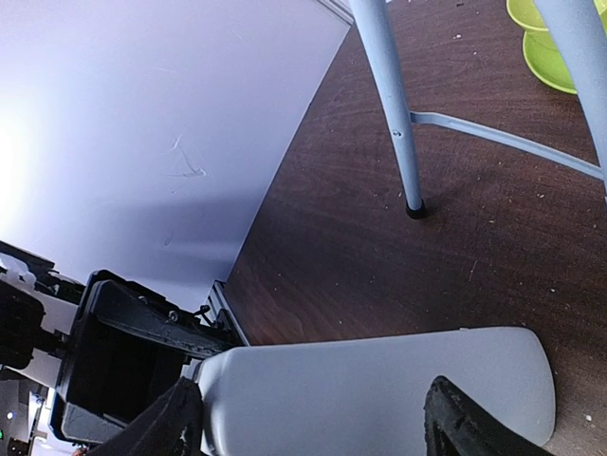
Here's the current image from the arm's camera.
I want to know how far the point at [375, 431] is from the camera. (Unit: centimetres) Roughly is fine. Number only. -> 9
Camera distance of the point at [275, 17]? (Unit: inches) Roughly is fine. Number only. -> 25
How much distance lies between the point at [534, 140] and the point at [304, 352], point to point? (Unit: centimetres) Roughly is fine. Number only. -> 26
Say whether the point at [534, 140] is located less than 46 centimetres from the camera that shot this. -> yep
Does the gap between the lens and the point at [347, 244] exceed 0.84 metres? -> nope
